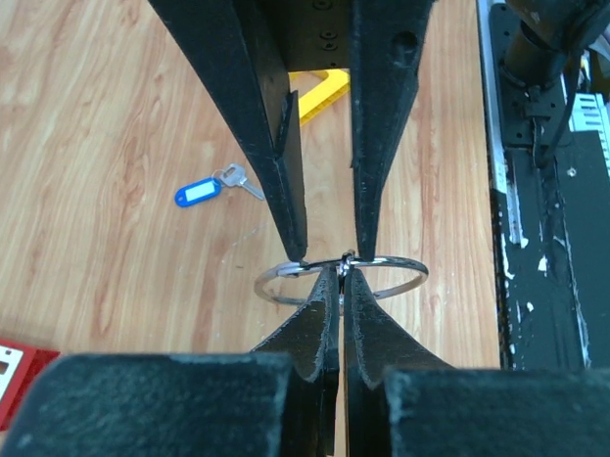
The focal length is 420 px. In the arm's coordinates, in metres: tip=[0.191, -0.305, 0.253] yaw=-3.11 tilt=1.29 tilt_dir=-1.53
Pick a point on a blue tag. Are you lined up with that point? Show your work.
Blue tag: at (198, 192)
Going straight down, the gripper lands at: (354, 351)
Gap right in the image ≈ -0.156 m
Gap up in the image ≈ 0.152 m
Image right, in the arm's axes = (cos(yaw), sin(yaw)) = (cos(-3.11), sin(-3.11)) = (-1.000, -0.032)
Image up, in the arm's axes = (-sin(yaw), cos(yaw)) = (0.032, -1.000)
Move = gap right · image right + gap up · image up = -0.156 · (-1.000, -0.032) + 0.152 · (0.032, -1.000) = (0.161, -0.147) m
New position = tip + move = (0.191, -0.305) + (0.161, -0.147) = (0.352, -0.452) m
Length of the move = √(0.161² + (-0.147)²) = 0.218 m
Lined up (within 0.02 m)? 0.218 ≥ 0.02, so no
